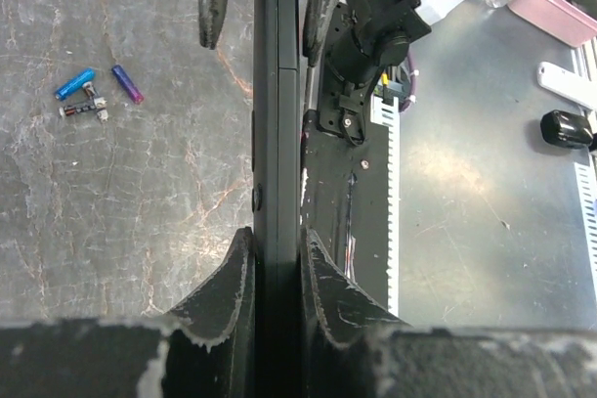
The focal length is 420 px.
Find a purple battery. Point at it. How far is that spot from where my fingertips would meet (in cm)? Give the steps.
Where the fingertips would meet: at (280, 236), depth ≈ 14.9 cm
Purple battery: at (127, 84), depth ≈ 42.5 cm
Ahead = object depth − fingertip depth = 42.5 − 14.9 = 27.6 cm
Right of the fingertips ≈ -15.8 cm
Down from the fingertips ≈ -11.8 cm
Distance = √(ahead² + right² + down²) = √(27.6² + (-15.8)² + (-11.8)²) = 33.9 cm
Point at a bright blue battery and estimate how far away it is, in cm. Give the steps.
Position in the image: (74, 82)
Edges: (57, 96), (94, 70)
Span in the image = √((94 − 57)² + (96 − 70)²) = 45 px
Physical span ≈ 4.2 cm
Distance = focal length × physical span / span in the image = 420 × 4.2 / 45 = 39.2 cm
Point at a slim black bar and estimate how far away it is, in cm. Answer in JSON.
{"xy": [277, 94], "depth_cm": 11.6}
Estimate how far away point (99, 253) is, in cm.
37.6
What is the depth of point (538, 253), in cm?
58.1
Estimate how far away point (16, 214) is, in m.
0.360
